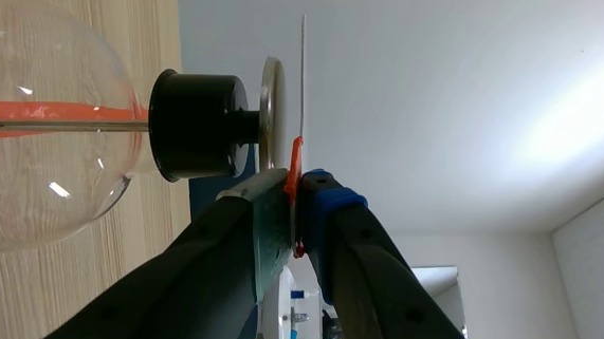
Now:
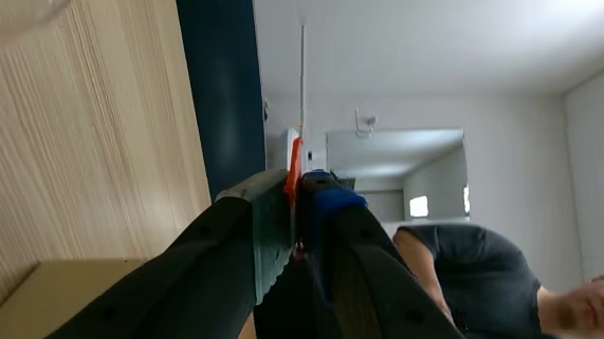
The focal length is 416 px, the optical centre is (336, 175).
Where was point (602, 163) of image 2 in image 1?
[601, 302]
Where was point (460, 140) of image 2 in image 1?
[455, 278]
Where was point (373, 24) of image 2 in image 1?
[365, 168]
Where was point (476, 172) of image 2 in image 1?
[473, 312]
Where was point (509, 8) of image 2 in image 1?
[489, 156]
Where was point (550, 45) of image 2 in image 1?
[532, 188]
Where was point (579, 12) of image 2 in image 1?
[553, 159]
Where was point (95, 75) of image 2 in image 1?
[110, 230]
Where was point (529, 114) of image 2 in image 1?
[520, 252]
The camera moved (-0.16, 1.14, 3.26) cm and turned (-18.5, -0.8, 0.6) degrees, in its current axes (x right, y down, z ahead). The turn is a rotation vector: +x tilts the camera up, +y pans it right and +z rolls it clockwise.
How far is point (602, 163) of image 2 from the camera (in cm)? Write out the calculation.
In image 1: (601, 302)
Lens distortion: small
Without the rotation = (601, 302) rotated by (18.5, 0.8, -0.6) degrees = (598, 162)
Parallax in x = 598 − 602 = -4 px, too small to triangulate
Depth ≈ 242.0 cm
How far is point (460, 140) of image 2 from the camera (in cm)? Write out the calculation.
In image 1: (455, 278)
Lens distortion: small
Without the rotation = (455, 278) rotated by (18.5, 0.8, -0.6) degrees = (459, 140)
Parallax in x = 459 − 460 = -1 px, too small to triangulate
Depth ≈ 282.3 cm
